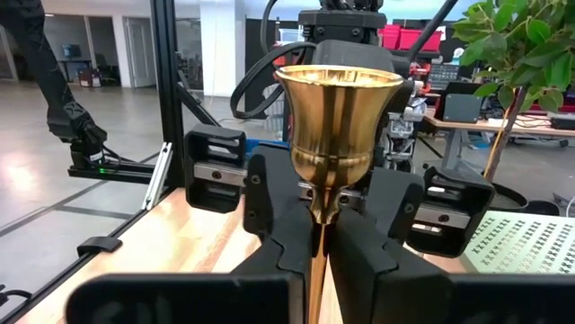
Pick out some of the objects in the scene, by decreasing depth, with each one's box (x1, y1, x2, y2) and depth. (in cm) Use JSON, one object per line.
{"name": "black office chair", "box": [95, 53, 119, 86], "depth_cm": 488.9}
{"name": "computer monitor", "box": [62, 44, 82, 59], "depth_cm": 461.8}
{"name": "green potted tree", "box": [453, 0, 575, 182], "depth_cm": 34.7}
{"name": "light green perforated board", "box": [463, 212, 575, 274], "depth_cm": 27.9}

